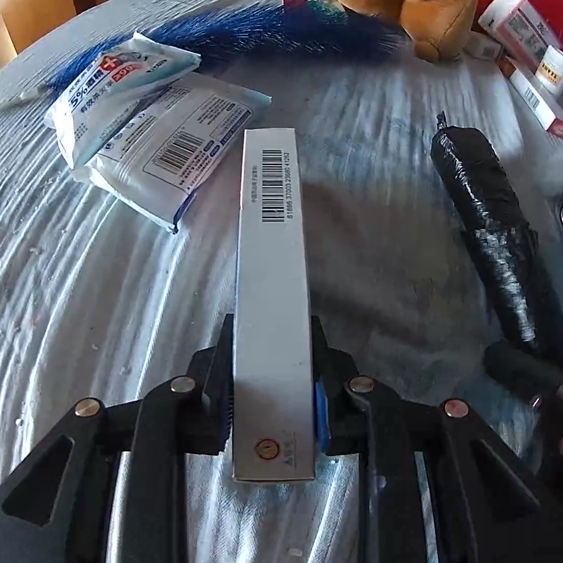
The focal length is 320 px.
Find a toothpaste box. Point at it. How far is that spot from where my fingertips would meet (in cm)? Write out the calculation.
Where the fingertips would meet: at (267, 324), depth ≈ 13.1 cm
Toothpaste box: at (274, 438), depth ≈ 7.5 cm
Forward = object depth - fingertip depth = 7.5 - 13.1 = -5.6 cm
Right of the fingertips ≈ 0.2 cm
Down from the fingertips ≈ 1.9 cm
Distance = sqrt(forward^2 + right^2 + down^2) = sqrt((-5.6)^2 + 0.2^2 + 1.9^2) = 5.9 cm
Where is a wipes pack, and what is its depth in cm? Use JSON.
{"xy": [154, 162], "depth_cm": 15.5}
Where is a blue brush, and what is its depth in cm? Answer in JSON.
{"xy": [305, 28], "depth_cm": 21.3}
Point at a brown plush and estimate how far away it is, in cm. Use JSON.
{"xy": [433, 3], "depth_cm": 20.4}
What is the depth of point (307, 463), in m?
0.071
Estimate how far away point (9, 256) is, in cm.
14.8
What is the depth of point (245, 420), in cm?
7.8
